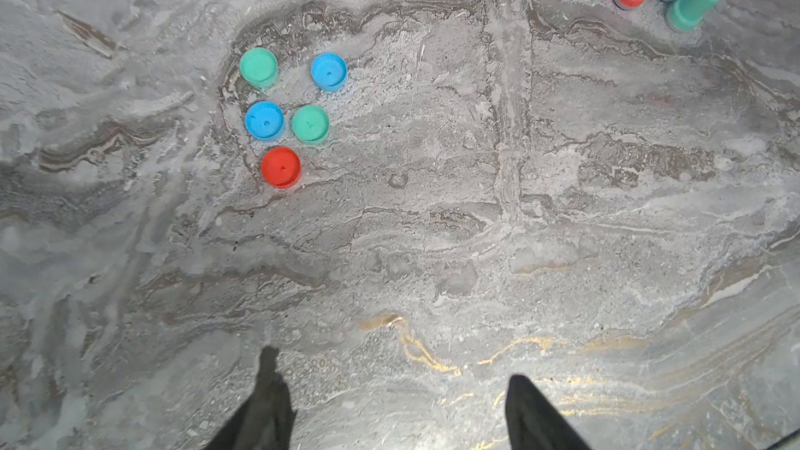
how wide the red cap at (x=282, y=167) is?
(A) 6.9 centimetres
(B) 2.7 centimetres
(C) 1.7 centimetres
(D) 4.4 centimetres
(B)
Compute the depth of the red cap at (x=282, y=167) in camera coordinates.
(A) 108.7 centimetres
(B) 25.1 centimetres
(C) 12.1 centimetres
(D) 52.3 centimetres
(B)
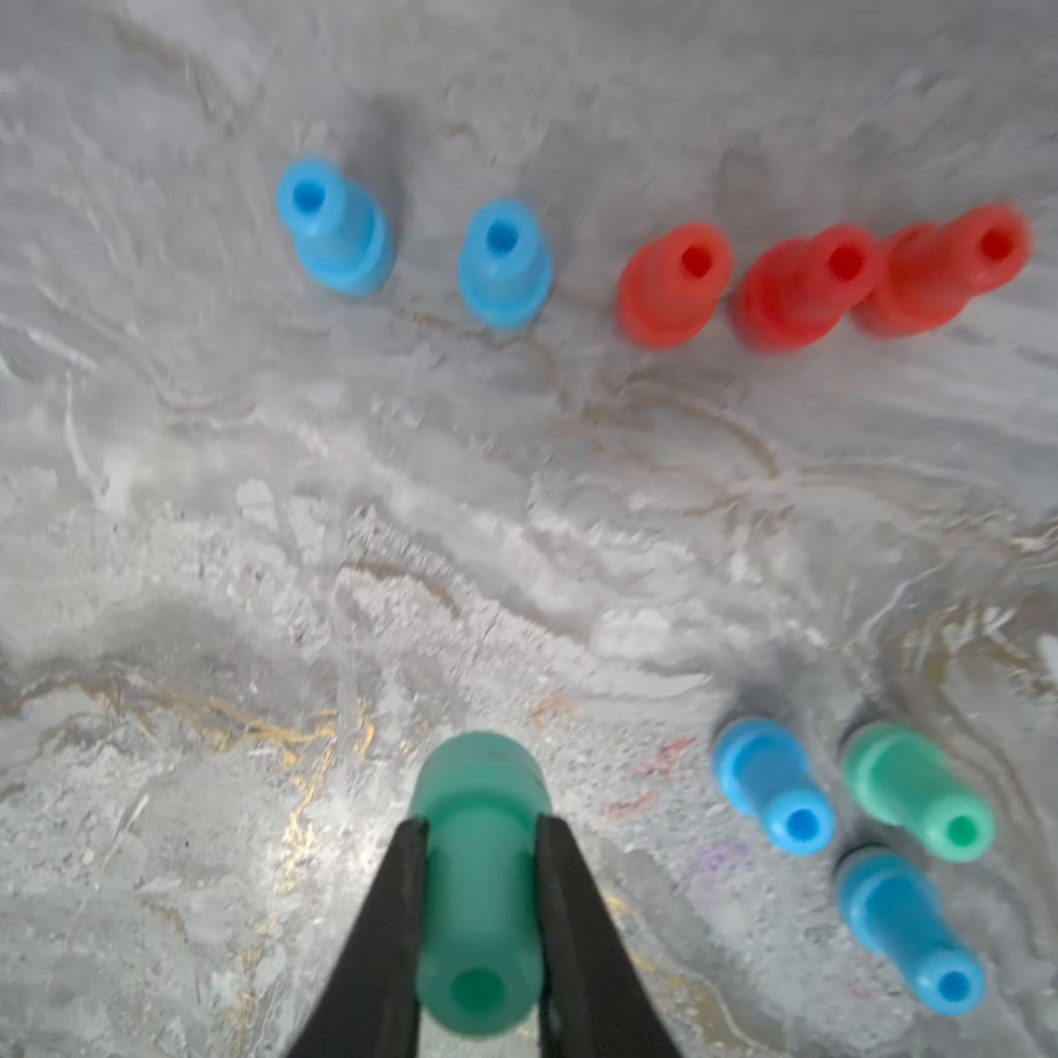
how wide the green stamp at (x=917, y=792) is (cm)?
2.2 centimetres.
Compute the depth of the marble table at (x=216, y=512) in camera coordinates.
(A) 37.2 centimetres
(B) 18.8 centimetres
(C) 9.5 centimetres
(D) 73.7 centimetres
(B)
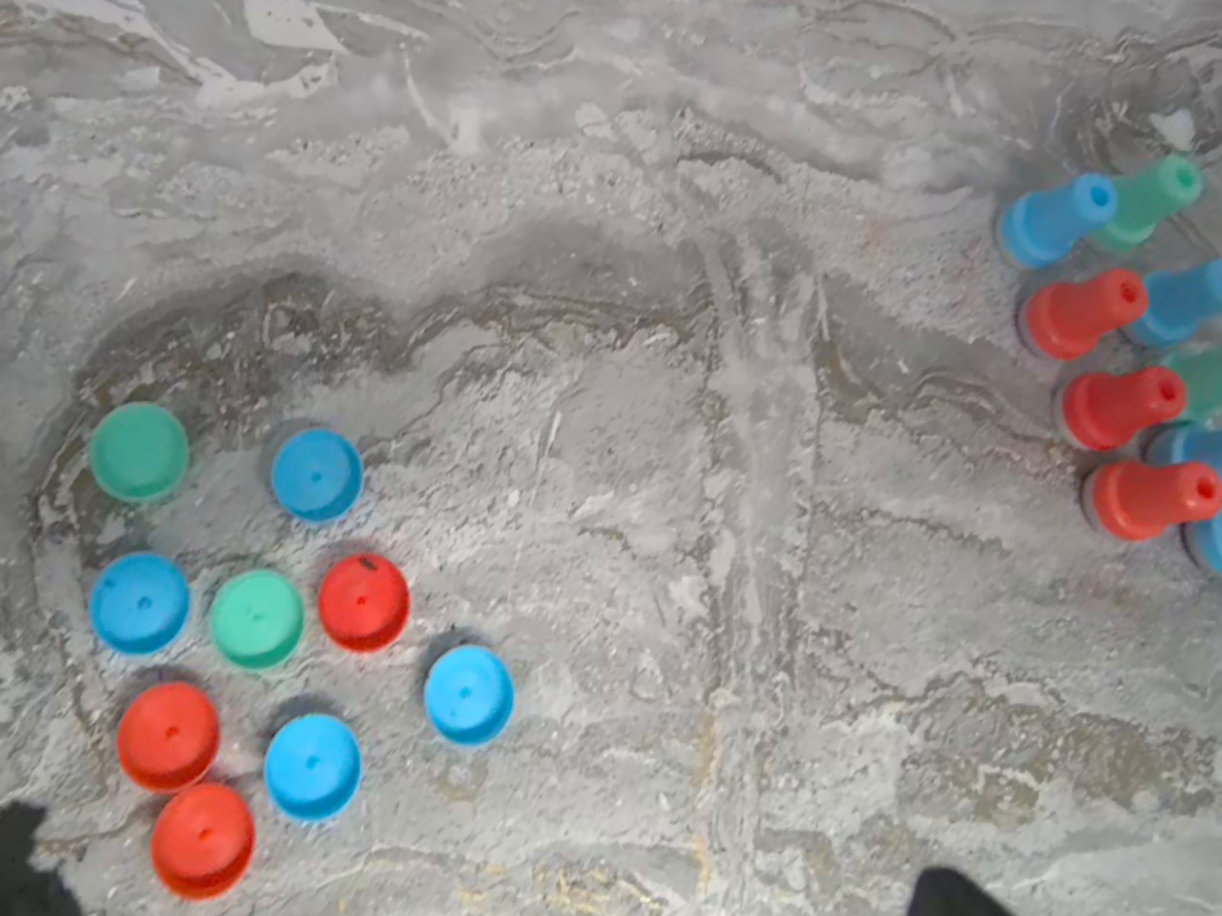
Compute the depth of the red cap at (x=204, y=843) in camera coordinates.
(A) 41.8 centimetres
(B) 23.2 centimetres
(B)
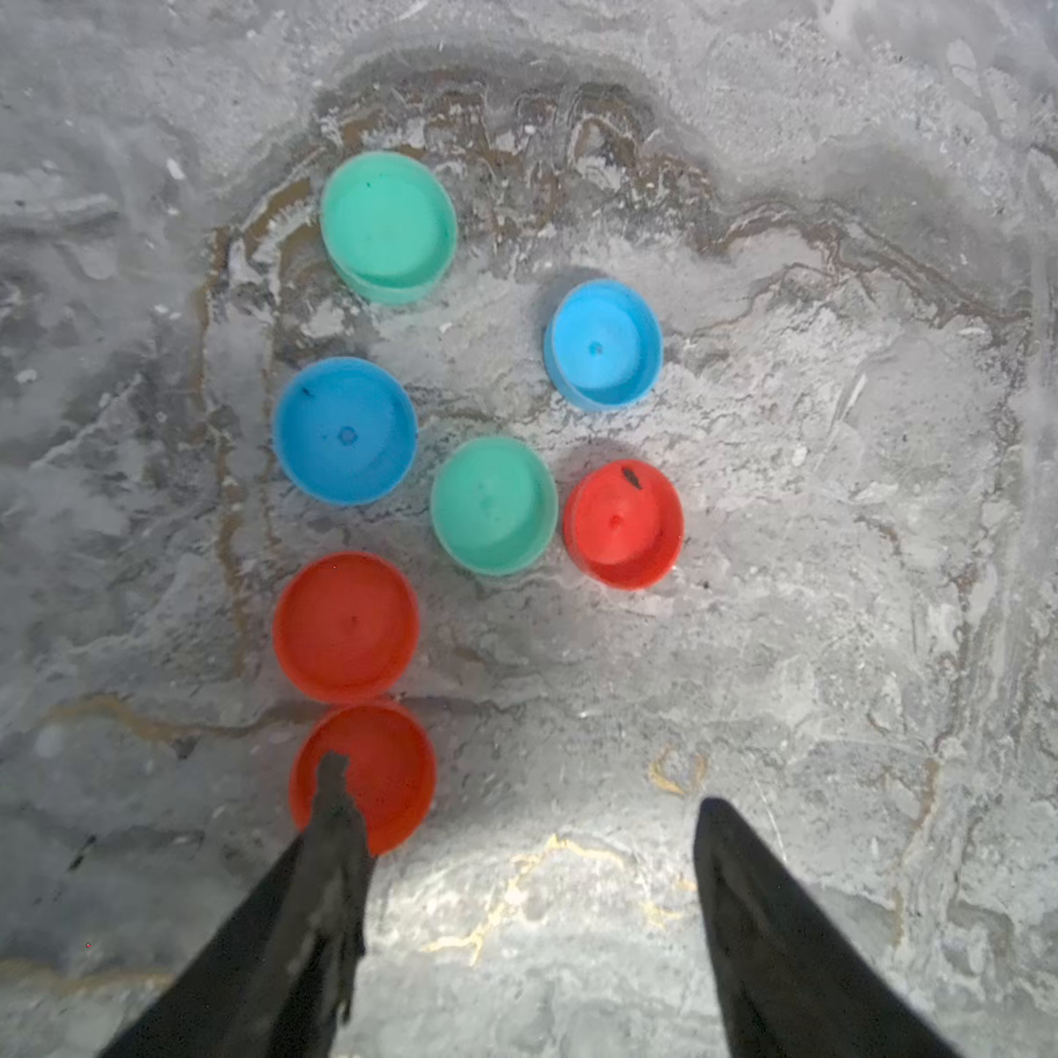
Compute the depth of the loose caps at (x=492, y=502) in camera coordinates.
(A) 7.9 centimetres
(B) 12.4 centimetres
(B)
